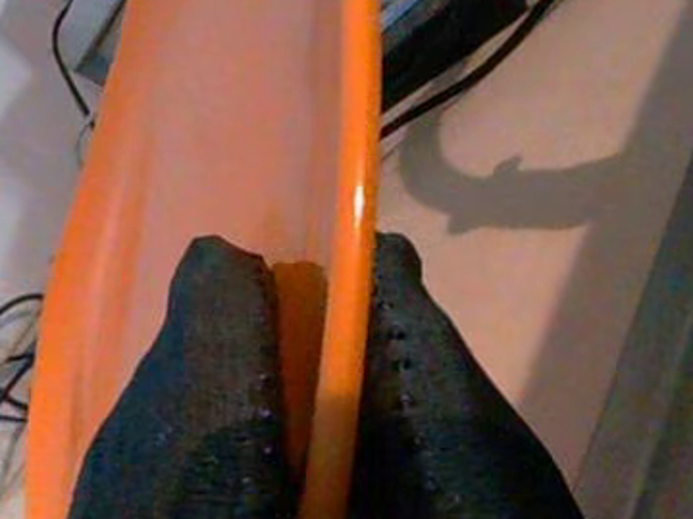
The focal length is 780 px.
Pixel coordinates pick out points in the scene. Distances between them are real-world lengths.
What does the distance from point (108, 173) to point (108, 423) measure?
0.179 m

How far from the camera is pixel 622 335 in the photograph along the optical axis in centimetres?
22.3

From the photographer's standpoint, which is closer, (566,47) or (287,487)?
(287,487)

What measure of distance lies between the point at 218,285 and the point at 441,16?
415 millimetres

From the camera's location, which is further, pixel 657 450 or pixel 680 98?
pixel 680 98

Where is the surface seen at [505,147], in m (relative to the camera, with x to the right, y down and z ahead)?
(0.071, -0.052, 0.354)

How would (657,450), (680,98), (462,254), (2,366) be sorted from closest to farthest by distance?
(657,450) < (680,98) < (462,254) < (2,366)

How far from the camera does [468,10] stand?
445 millimetres

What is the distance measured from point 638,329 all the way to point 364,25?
0.552 feet

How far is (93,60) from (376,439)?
800mm

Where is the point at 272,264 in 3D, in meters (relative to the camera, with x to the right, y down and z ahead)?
(-0.011, 0.000, 0.110)

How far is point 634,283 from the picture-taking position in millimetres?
233

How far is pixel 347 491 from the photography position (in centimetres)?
6.7

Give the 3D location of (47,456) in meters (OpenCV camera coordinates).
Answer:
(-0.095, 0.062, 0.235)

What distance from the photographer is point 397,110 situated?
498 mm

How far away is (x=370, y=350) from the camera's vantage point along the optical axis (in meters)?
0.073

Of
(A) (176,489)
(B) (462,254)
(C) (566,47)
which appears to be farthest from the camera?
(C) (566,47)

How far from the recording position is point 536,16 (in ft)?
1.355

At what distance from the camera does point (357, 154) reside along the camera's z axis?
7.2cm

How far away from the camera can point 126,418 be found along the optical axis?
0.217 ft

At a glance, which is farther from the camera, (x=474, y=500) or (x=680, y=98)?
(x=680, y=98)

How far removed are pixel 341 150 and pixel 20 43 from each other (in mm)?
818
